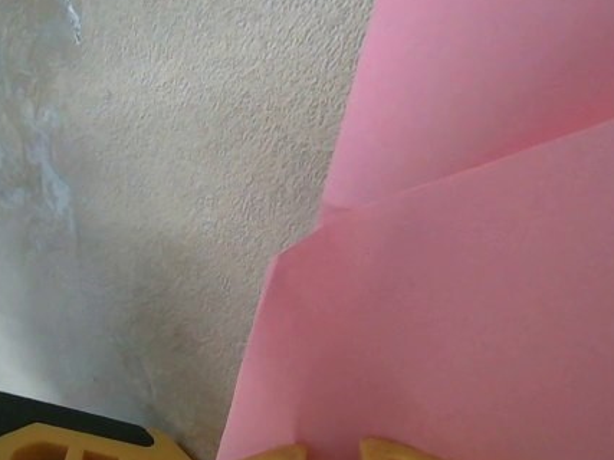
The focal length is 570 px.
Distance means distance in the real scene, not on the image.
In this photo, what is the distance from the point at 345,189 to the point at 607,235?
0.113 feet

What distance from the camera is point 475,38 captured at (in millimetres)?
62

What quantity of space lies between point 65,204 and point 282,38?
0.261 ft

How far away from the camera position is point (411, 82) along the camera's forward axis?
6.9 centimetres

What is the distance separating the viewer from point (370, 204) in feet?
0.250

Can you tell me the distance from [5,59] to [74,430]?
86 mm

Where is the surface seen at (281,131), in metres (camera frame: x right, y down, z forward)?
(-0.004, -0.015, 0.086)

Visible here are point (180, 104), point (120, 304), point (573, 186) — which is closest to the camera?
point (573, 186)

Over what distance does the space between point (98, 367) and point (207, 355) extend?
0.051 m

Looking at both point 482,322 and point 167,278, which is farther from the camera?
point 167,278

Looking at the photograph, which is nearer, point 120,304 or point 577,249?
point 577,249

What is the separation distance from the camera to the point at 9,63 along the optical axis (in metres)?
0.133

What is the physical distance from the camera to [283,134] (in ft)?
0.282

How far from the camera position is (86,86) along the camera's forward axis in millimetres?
116

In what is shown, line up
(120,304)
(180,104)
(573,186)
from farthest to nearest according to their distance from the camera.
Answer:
(120,304)
(180,104)
(573,186)

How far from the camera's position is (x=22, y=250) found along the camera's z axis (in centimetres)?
15.9

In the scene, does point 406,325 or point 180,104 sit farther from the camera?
point 180,104

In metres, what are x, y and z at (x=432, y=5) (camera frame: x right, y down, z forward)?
(0.014, -0.025, 0.065)

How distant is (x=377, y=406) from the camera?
0.083 metres

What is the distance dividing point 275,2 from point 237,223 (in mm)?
36

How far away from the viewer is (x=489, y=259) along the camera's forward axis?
67mm

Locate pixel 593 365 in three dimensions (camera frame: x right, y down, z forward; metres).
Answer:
(0.032, 0.015, 0.062)

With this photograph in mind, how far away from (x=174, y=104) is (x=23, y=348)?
121 millimetres
